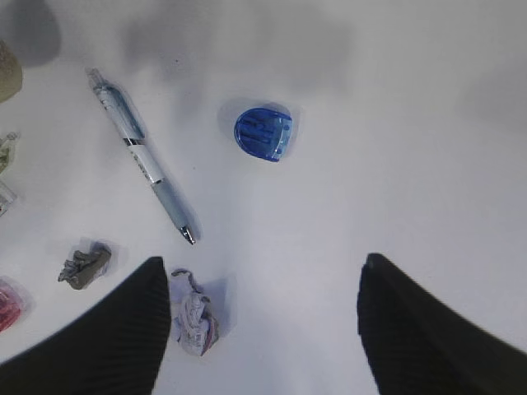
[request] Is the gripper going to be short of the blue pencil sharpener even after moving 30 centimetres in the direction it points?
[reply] No.
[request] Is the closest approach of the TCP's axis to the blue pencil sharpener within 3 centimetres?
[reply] Yes.
